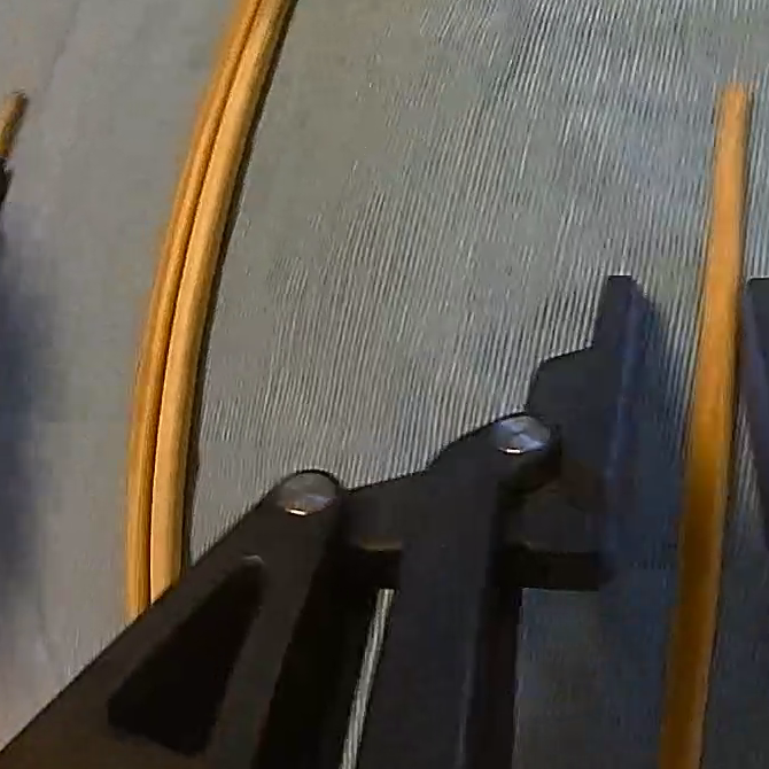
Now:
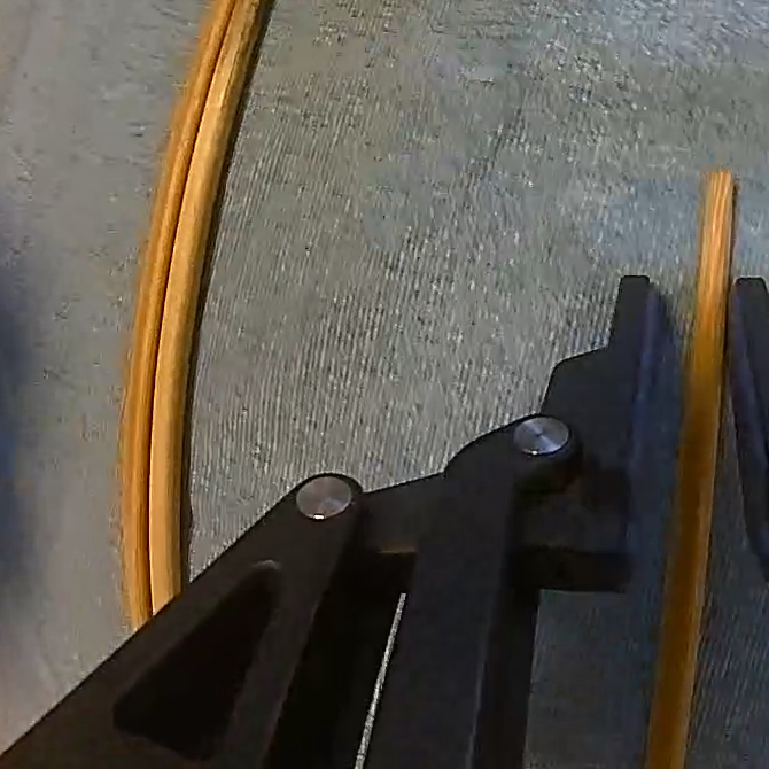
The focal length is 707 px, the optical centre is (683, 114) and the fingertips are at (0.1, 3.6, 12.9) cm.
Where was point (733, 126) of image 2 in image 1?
[721, 52]
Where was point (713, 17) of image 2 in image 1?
out of view
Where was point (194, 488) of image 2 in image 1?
[198, 483]
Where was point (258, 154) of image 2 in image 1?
[281, 125]
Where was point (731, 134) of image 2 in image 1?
[720, 59]
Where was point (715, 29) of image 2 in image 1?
out of view
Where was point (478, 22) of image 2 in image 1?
out of view
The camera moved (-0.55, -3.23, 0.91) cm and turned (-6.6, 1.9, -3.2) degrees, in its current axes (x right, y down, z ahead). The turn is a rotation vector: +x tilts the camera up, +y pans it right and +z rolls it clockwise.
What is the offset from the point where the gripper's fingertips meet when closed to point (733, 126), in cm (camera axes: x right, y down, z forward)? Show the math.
Same point in image 1: (721, 52)
Lens distortion: small
With the camera's turn undone = (721, 52) rotated by (6.6, -1.9, 3.2) degrees = (704, -29)
Shift in y = -29 - 126 = -155 px
Pixels from centre = -29 - 114 = -143 px
Depth = (focal length * move down - pixels from centre * move ahead) / shift = (707 * (-3.23) - (-143) * 0.91) / (-155) = (-2283.61 - (-130.13)) / (-155) = -2153.48 / (-155) = 13.9 cm
Right of the camera = (x - centre x) * depth / focal length = (733 - 683) * 13.9 / 707 = 1.0 cm
Down from the camera = (y - centre y) * depth / focal length = (126 - 114) * 13.9 / 707 = 0.2 cm
Offset = (right, down, depth) - fingertips = (1.0, 0.2, 13.9) - (0.1, 3.6, 12.9) = (0.9, -3.4, 1.0) cm
Between the fingers? no
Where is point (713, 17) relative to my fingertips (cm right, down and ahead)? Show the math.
Same point in image 1: out of view, so can't triangulate
Depth by eye ≈ 14.4 cm
Right of the camera = (x - centre x) * depth / focal length = (713 - 683) * 14.4 / 707 = 0.6 cm
Down from the camera = (y - centre y) * depth / focal length = (17 - 114) * 14.4 / 707 = -2.0 cm
Offset = (right, down, depth) - fingertips = (0.6, -2.0, 14.4) - (0.1, 3.6, 12.9) = (0.5, -5.6, 1.5) cm
Between the fingers? no
